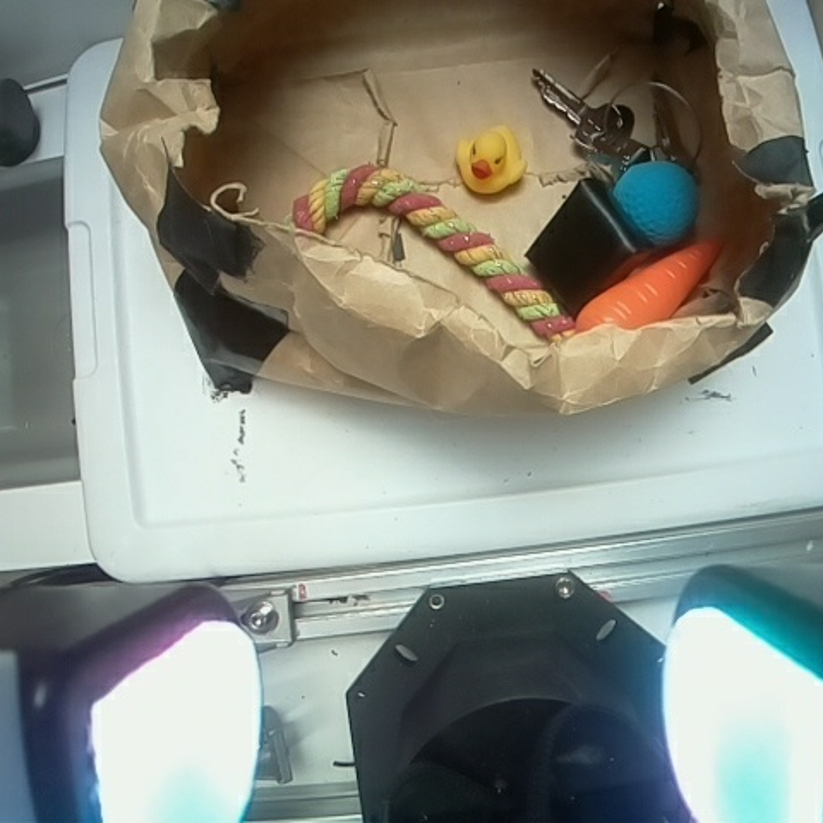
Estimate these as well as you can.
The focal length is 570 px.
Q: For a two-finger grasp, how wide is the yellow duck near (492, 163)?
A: about 3cm
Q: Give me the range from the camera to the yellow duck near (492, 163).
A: about 26cm
